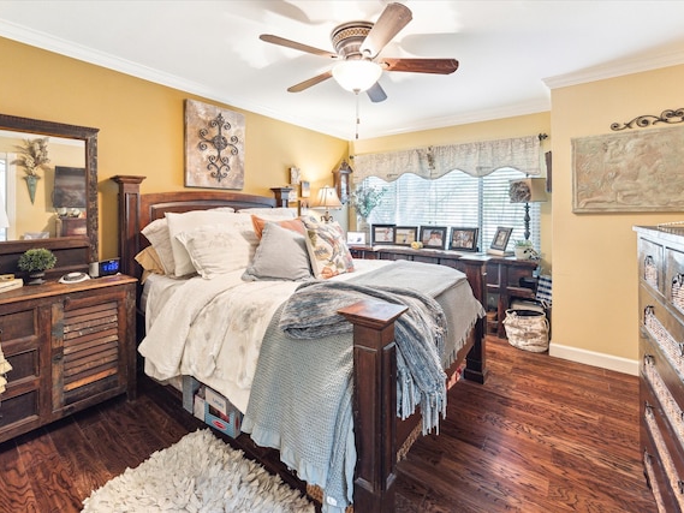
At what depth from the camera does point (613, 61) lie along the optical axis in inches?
104

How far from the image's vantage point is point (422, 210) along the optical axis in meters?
4.53

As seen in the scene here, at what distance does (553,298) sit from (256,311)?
9.31ft

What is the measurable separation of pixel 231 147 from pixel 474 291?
8.71 ft

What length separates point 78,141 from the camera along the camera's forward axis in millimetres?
2371

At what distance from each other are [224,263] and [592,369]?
3097 mm

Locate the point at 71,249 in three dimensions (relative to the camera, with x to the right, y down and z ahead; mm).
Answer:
(-1920, -51, 2374)

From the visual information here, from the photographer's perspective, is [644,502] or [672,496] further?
[644,502]

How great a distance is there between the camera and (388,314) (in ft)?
3.95

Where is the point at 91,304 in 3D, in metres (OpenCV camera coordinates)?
(-1.57, 0.30, 2.10)

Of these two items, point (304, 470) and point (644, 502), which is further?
point (644, 502)

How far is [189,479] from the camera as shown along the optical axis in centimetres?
158

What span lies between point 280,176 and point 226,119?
912mm

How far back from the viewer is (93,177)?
2420 mm

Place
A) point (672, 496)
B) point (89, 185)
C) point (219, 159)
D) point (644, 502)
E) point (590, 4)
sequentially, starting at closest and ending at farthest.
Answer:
point (672, 496), point (644, 502), point (590, 4), point (89, 185), point (219, 159)

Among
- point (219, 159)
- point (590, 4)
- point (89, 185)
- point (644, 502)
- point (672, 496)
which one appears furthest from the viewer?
point (219, 159)

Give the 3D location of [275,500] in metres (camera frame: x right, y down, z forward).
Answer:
(-0.29, 1.08, 1.49)

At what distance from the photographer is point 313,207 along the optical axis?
433 centimetres

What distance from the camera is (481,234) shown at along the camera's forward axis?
161 inches

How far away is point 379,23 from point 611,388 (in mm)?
2929

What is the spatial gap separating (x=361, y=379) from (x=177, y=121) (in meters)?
2.86

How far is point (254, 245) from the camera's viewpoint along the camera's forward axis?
256 centimetres

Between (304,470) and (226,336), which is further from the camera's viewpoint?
(226,336)
